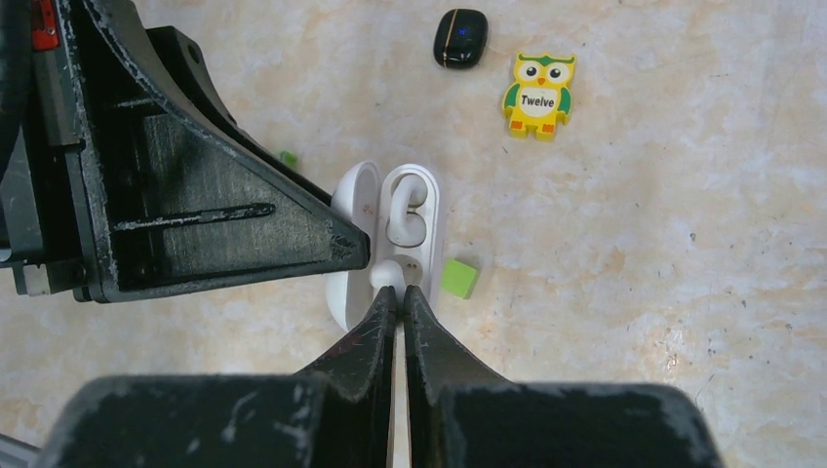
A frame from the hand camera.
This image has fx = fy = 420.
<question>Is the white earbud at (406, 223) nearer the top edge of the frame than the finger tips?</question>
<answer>Yes</answer>
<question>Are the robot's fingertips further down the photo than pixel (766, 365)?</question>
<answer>No</answer>
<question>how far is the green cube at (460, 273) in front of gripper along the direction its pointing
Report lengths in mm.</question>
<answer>111 millimetres</answer>
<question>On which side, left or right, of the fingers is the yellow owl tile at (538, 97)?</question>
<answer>Right</answer>
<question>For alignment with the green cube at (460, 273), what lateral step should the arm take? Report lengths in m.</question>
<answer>Right: 0.041 metres</answer>
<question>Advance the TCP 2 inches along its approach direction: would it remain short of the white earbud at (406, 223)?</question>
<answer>No</answer>
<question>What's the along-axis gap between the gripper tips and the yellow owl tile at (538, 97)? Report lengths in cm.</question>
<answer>22.6 centimetres</answer>
